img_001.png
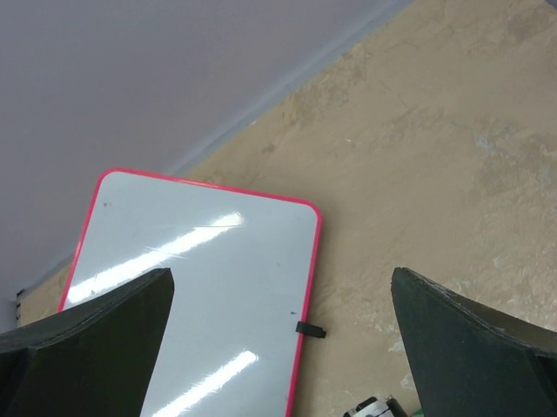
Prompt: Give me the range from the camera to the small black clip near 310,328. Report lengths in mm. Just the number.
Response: 447

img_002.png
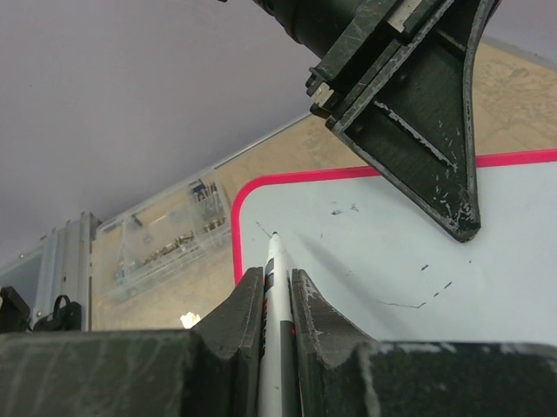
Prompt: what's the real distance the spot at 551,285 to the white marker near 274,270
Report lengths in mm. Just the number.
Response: 127

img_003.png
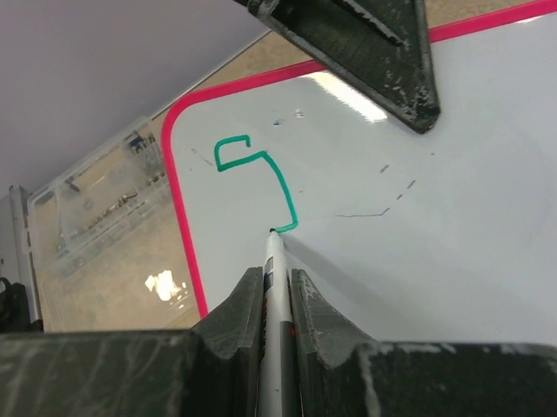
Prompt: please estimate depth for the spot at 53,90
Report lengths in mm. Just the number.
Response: 537

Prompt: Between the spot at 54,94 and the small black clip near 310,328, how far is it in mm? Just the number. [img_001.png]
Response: 472

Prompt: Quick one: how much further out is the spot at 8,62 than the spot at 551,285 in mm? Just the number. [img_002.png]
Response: 328

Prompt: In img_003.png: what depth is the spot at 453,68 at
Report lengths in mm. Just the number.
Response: 157

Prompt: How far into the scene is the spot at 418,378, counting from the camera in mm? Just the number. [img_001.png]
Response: 115

